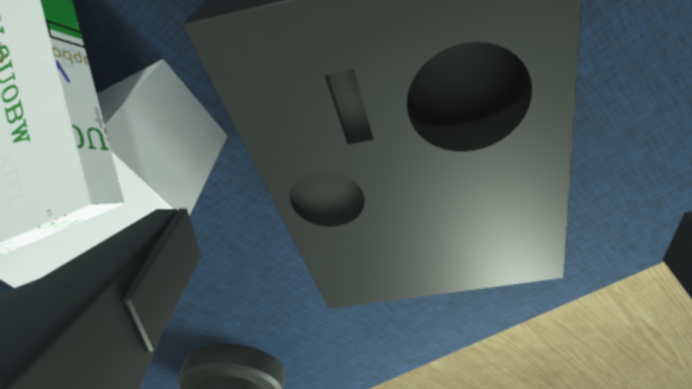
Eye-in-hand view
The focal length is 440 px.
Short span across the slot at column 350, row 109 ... 11 millimetres
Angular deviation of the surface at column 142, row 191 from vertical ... 89 degrees
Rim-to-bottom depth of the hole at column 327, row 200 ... 6 millimetres
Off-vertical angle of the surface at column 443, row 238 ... 90 degrees
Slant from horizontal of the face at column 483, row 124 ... 90 degrees
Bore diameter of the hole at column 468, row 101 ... 49 millimetres
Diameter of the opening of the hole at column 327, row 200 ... 35 millimetres
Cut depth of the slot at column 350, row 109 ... 5 millimetres
